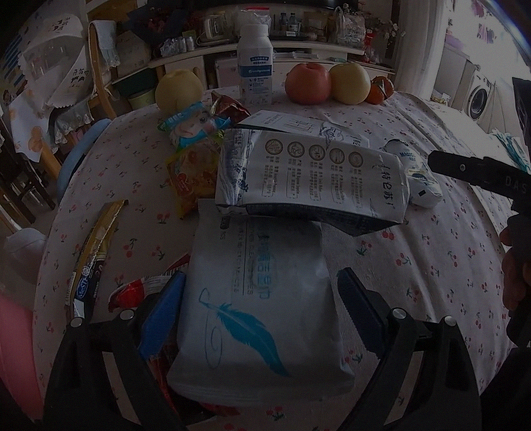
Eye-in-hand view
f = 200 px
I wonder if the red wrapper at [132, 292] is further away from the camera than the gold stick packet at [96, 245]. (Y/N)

N

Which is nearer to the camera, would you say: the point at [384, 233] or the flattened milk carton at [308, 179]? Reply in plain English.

The flattened milk carton at [308, 179], by the look of it.

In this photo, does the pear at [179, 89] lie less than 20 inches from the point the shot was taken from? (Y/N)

Y

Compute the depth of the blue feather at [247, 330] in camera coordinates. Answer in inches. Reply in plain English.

It's 3.3 inches away.

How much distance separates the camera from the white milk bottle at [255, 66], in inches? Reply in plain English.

Depth: 9.1 inches.

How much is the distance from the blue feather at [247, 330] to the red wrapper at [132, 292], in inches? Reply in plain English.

I get 3.1 inches.

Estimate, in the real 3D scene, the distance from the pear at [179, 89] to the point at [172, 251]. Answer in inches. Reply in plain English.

Somewhere around 9.5 inches.

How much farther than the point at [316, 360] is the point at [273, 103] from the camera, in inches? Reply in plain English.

The gap is 8.4 inches.

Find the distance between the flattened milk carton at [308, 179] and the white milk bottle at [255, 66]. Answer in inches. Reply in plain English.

They're about 8.6 inches apart.

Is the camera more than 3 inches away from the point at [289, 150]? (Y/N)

Y

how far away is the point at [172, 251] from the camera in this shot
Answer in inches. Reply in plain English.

Somewhere near 5.8 inches.

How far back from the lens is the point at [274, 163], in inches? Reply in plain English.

4.9 inches from the camera.

